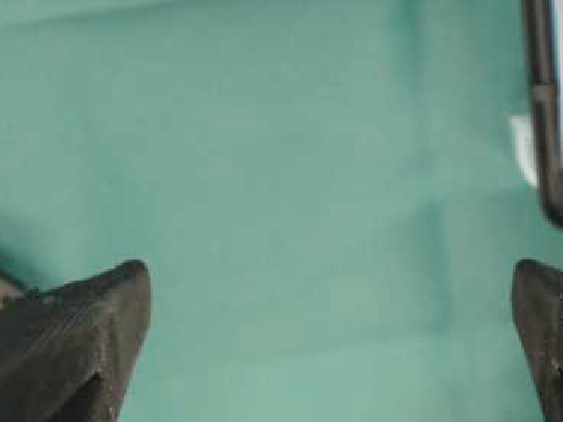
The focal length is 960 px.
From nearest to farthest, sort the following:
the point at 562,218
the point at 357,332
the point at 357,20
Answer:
the point at 562,218
the point at 357,20
the point at 357,332

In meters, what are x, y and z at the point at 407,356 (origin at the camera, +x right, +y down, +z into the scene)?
(0.057, 0.066, 0.433)

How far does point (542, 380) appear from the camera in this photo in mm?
154

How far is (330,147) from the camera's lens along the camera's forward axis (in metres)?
0.405

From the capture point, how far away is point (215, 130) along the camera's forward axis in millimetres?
403

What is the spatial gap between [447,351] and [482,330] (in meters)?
0.018

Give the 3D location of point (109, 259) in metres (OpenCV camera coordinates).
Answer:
(-0.074, 0.021, 0.419)

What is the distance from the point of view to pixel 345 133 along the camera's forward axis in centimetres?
40.3

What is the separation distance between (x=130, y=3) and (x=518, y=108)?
164 mm

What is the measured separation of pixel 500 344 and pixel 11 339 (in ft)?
1.108

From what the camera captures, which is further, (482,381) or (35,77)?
(482,381)

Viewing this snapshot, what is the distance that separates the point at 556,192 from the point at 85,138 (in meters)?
0.196

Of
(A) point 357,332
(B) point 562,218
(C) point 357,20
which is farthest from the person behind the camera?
(A) point 357,332

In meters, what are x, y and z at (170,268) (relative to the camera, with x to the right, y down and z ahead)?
(-0.048, 0.025, 0.420)

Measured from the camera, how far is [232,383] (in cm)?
43.7

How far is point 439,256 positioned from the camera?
419mm

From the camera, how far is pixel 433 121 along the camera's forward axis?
0.402 metres

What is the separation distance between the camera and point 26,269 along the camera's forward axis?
41.9 centimetres

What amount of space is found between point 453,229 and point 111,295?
281mm

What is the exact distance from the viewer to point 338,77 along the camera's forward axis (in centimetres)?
39.6

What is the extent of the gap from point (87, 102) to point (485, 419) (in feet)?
0.751

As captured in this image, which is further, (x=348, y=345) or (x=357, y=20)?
(x=348, y=345)

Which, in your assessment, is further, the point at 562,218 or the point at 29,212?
the point at 29,212
